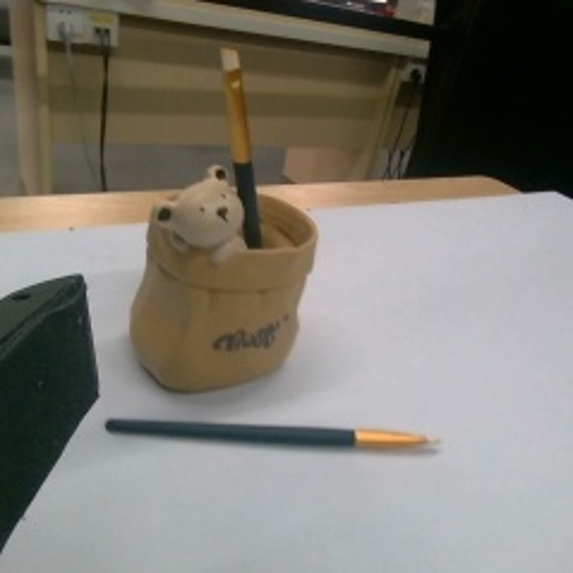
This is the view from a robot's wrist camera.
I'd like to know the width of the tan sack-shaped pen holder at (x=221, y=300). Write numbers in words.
Seven centimetres.
